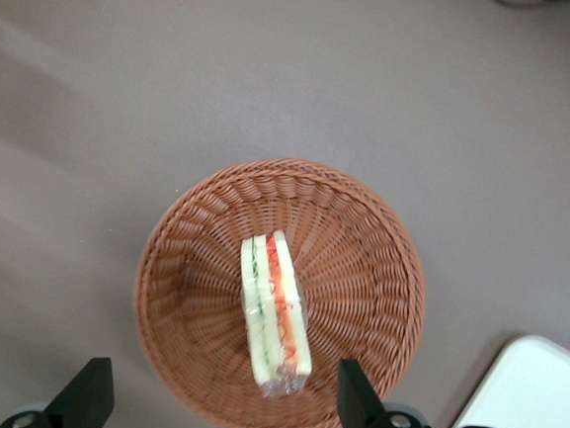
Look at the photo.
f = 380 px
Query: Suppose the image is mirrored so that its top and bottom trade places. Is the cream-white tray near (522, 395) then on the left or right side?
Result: right
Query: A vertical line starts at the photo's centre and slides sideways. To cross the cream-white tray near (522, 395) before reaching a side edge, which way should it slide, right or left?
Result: right
